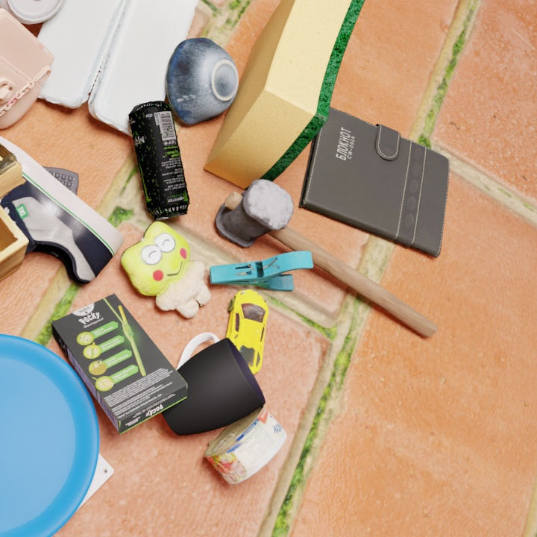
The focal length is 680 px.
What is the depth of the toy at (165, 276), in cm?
80.3
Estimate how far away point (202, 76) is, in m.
0.83
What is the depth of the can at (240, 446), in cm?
74.6
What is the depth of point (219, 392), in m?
0.72
